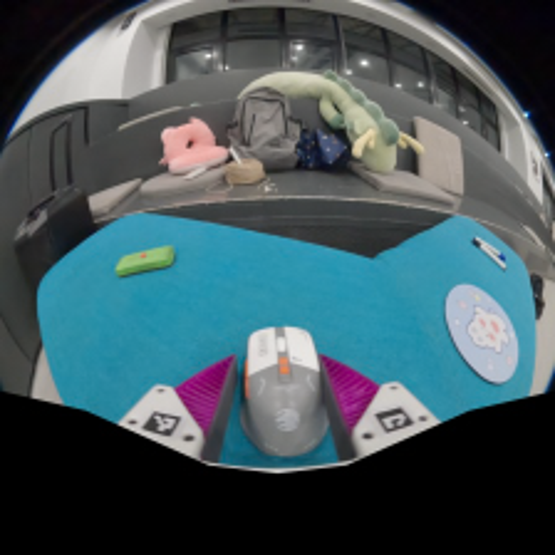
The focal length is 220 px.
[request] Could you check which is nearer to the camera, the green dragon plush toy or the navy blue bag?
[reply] When the green dragon plush toy and the navy blue bag are compared by distance to the camera, the closer is the green dragon plush toy.
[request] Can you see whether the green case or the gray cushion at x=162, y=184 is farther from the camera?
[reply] Seen from the camera, of the green case and the gray cushion at x=162, y=184 the further one is the gray cushion.
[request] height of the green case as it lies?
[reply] The green case rises 0.022 m from the work surface.
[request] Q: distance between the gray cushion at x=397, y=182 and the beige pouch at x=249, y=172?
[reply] distance from the gray cushion at x=397, y=182 to the beige pouch at x=249, y=172 is roughly 0.619 m
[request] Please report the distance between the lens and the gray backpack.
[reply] Relative to the camera, the gray backpack sits at a depth of 0.798 m.
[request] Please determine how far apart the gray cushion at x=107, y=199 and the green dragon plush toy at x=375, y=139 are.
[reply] Going straight from the gray cushion at x=107, y=199 to the green dragon plush toy at x=375, y=139 covers 1.178 m.
